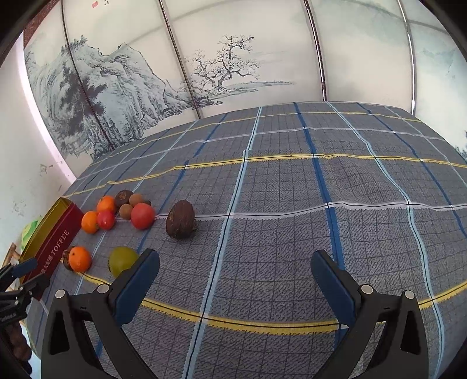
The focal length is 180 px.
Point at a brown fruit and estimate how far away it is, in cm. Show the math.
Pixel: (180, 215)
Endpoints: (176, 201), (183, 239)
Span in the image = sqrt((183 - 176)**2 + (239 - 201)**2) = 39 px
Actual span ~ 4.1 cm
Distance from the camera = focal length * actual span / span in the image = 180 * 4.1 / 39 = 18.9 cm
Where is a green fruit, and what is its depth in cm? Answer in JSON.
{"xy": [122, 260], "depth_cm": 14.4}
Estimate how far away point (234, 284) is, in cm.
13.7
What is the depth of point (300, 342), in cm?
8.8
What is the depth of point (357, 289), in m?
0.059
